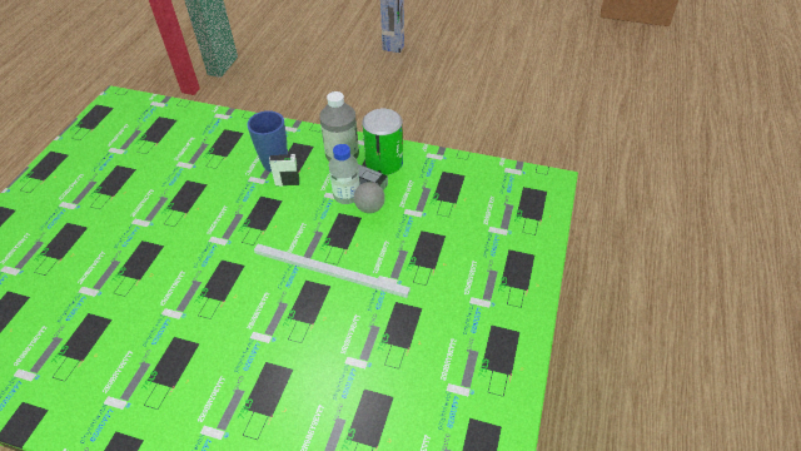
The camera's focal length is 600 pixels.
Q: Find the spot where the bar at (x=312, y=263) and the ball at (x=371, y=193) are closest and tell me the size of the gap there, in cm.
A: 12.2
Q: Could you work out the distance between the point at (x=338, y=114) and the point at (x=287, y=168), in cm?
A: 13.8
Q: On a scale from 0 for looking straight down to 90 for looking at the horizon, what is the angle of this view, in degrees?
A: 41
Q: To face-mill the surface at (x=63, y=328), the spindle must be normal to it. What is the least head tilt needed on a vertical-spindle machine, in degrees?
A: 0
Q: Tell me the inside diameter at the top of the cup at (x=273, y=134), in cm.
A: 6.0
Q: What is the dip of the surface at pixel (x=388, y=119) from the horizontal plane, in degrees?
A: 0
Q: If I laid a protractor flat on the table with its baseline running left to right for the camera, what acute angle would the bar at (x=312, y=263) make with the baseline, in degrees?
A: 20
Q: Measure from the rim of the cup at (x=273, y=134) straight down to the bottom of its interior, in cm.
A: 9.6
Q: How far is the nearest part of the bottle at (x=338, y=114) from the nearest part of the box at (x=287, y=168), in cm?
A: 7.1
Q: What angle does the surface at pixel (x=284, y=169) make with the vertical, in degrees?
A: 0
